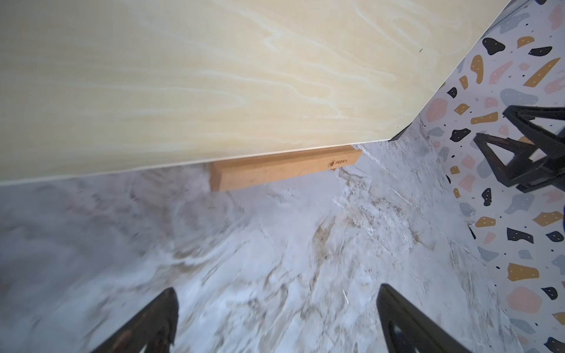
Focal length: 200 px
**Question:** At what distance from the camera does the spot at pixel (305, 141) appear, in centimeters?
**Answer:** Around 20.6cm.

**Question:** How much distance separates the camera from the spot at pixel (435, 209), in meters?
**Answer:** 0.441m from the camera.

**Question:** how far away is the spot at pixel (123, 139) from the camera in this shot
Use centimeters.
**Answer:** That's 11.1cm.

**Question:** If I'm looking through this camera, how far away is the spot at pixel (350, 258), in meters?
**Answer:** Its depth is about 0.266m.

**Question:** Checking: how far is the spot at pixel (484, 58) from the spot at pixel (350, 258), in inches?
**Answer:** roughly 24.1in

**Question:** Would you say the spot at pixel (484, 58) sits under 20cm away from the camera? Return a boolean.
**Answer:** False

